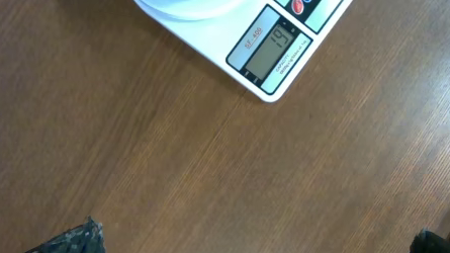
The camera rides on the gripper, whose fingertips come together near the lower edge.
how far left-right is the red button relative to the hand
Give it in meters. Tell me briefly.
0.034 m right to line up with the red button.

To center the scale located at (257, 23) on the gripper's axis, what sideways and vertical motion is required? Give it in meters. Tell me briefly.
It's 0.004 m left and 0.026 m up.

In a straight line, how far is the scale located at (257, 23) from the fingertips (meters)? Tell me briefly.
About 0.250 m.

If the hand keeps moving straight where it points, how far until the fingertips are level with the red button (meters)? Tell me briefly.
About 0.261 m.

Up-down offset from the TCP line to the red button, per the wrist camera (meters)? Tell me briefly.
That's 0.043 m up, gripper frame.

